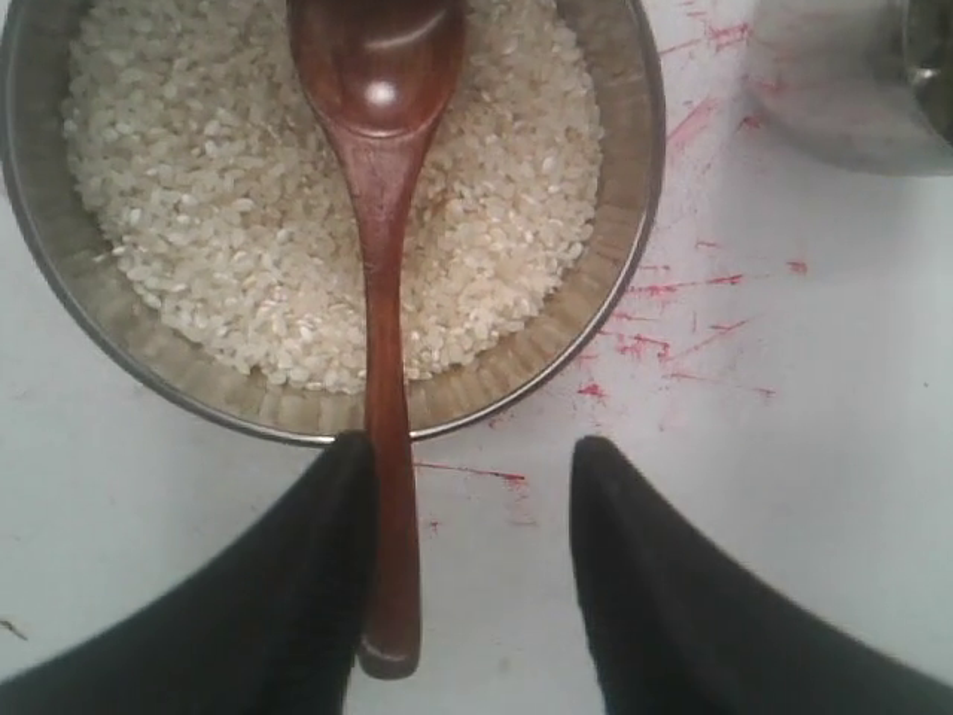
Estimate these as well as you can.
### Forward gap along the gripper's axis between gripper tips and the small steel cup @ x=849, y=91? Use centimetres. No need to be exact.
About 9 centimetres along the axis.

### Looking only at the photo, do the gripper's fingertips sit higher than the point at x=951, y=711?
Yes.

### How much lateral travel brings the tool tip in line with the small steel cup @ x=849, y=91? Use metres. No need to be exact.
I'd say 0.09 metres right.

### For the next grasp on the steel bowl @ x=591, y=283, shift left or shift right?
Right for the steel bowl @ x=591, y=283.

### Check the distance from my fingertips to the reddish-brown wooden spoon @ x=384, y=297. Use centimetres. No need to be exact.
Estimated at 7 centimetres.

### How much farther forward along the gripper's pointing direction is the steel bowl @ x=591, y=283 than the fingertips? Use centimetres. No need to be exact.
7 centimetres ahead.

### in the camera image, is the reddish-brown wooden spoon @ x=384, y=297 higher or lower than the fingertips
The reddish-brown wooden spoon @ x=384, y=297 is higher in the camera image.

